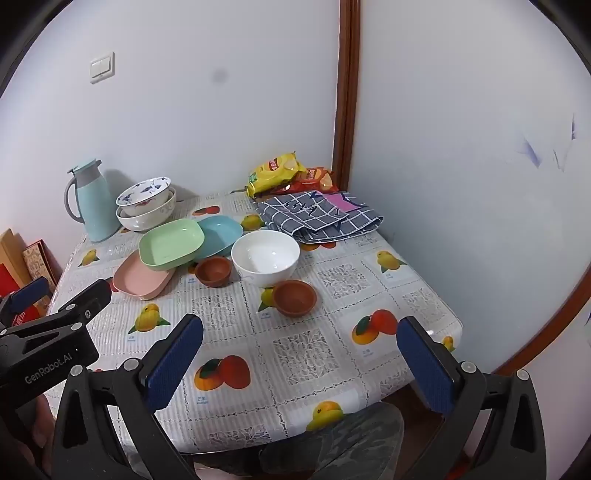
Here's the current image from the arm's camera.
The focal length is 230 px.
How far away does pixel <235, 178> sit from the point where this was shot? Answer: 72.7 centimeters
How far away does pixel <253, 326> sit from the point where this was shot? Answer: 34.0 centimeters
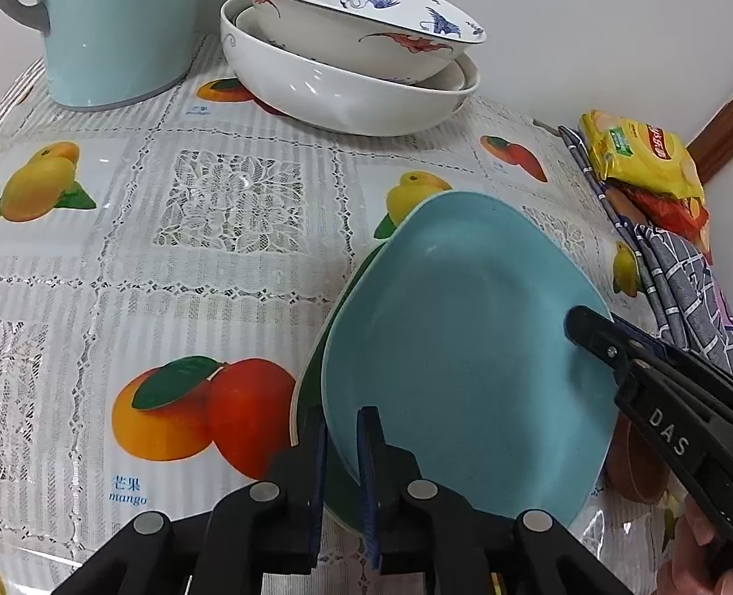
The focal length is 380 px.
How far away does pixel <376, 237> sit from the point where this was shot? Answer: 20.9 centimeters
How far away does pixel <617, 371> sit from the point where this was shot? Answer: 13.9 centimeters
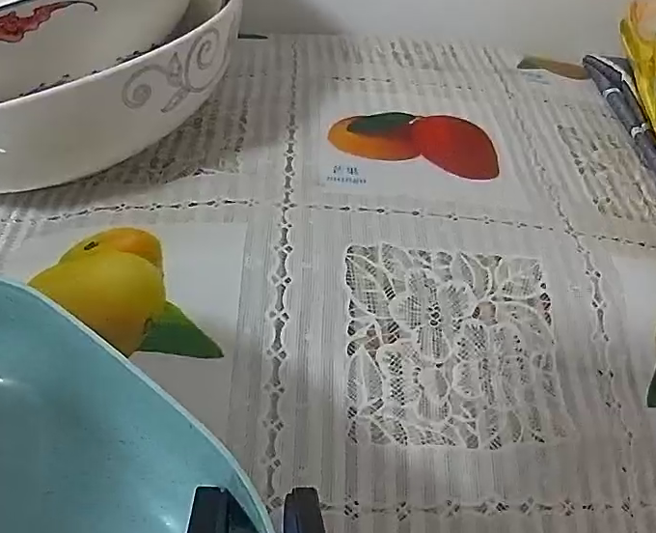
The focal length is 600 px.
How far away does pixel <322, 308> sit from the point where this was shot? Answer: 20.9 centimeters
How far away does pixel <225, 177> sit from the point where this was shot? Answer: 25.3 centimeters
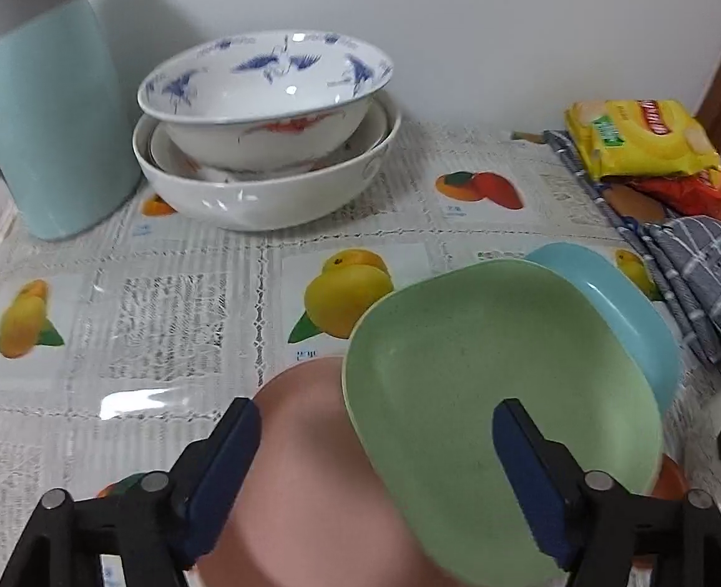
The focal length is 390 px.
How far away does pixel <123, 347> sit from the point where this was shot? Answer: 20.1 centimeters
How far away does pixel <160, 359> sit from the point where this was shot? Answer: 20.0 centimeters
